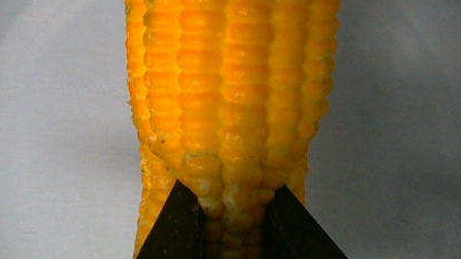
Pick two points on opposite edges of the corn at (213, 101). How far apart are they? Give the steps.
Physical size ≈ 4.0 cm
Edges: (131, 99), (326, 104)
Size in the image = √((326 − 131)² + (104 − 99)²) = 195 px
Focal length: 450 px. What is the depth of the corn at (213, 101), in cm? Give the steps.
Depth = focal length × physical size / size in the image = 450 × 4.0 / 195 = 9.2 cm
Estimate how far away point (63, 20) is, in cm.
17.7
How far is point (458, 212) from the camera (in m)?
0.144
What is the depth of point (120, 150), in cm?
17.0
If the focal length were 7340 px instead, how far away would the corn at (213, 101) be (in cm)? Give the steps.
Depth = focal length × physical size / size in the image = 7340 × 4.0 / 195 = 150.6 cm
